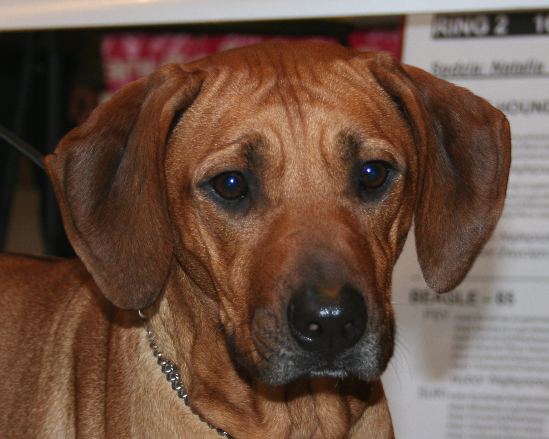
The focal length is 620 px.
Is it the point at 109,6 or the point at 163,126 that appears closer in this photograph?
the point at 163,126

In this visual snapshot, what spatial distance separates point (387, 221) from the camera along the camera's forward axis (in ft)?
7.03

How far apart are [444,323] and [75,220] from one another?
8.18ft

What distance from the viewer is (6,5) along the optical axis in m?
3.29

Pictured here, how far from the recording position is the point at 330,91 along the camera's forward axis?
2.13 m

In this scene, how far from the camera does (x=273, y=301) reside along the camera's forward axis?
1824mm

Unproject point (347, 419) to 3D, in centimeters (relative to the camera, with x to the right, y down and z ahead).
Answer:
(27, 73, 225)

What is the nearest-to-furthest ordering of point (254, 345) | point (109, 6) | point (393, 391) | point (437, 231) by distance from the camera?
1. point (254, 345)
2. point (437, 231)
3. point (109, 6)
4. point (393, 391)

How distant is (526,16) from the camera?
3482 millimetres

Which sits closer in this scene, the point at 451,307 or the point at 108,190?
the point at 108,190

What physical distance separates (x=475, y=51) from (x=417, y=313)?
159 cm

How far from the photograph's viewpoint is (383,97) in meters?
2.28

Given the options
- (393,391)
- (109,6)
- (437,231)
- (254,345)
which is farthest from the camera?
(393,391)

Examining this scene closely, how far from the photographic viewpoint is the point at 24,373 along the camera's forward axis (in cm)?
246

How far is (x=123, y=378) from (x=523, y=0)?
2.55 m

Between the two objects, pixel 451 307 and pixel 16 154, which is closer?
pixel 451 307

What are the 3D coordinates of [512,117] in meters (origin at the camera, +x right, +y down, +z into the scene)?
(1.38, -0.60, 3.59)

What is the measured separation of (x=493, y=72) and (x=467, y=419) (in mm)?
2096

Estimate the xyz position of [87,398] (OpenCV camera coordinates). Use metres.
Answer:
(-0.69, 0.66, 2.29)

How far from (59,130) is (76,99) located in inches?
26.6

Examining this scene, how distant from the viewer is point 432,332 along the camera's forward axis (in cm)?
381

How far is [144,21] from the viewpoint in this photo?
3.27m

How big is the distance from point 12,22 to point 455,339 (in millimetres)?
3112
